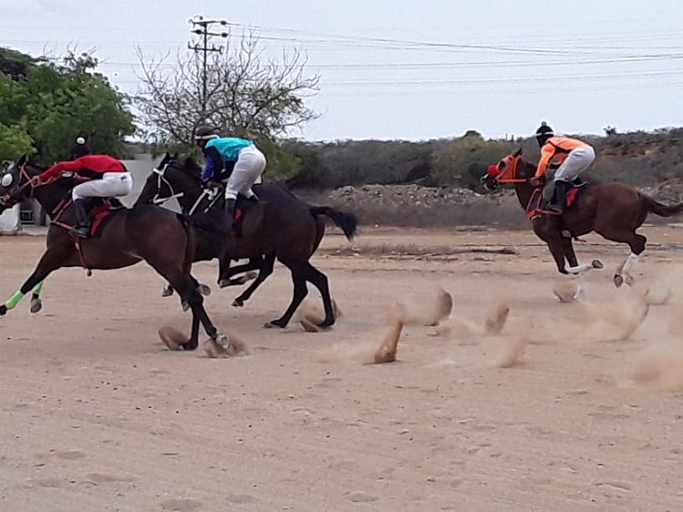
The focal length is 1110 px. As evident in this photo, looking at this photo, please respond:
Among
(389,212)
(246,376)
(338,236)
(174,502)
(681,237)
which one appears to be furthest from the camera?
(389,212)

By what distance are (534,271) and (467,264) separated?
191cm

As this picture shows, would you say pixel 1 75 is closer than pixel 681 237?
No

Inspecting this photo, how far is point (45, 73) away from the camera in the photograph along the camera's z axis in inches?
1740

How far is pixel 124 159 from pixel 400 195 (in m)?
12.9

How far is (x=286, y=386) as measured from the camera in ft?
29.6

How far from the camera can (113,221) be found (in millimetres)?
11281

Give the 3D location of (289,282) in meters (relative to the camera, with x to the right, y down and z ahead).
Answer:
(-0.89, 0.45, 18.75)

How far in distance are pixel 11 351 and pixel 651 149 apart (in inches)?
1996

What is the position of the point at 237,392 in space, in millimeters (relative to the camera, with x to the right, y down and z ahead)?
(-826, 1079, 8789)

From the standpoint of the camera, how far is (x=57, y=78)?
4428 centimetres

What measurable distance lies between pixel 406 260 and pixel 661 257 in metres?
5.20

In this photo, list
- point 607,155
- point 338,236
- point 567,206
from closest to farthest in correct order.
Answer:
1. point 567,206
2. point 338,236
3. point 607,155

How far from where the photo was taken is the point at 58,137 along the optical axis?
41438mm

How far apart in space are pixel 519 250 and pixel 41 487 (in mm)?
20287

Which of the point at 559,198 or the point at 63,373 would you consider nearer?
the point at 63,373

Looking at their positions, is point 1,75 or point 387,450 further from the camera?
point 1,75

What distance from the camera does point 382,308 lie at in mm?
14781

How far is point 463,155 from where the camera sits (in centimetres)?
5966

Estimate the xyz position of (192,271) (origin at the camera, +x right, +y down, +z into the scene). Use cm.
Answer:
(-283, 30, 2109)

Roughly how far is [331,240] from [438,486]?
88.3 feet

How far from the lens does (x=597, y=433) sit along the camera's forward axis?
7.04m

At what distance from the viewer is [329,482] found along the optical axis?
6.14m
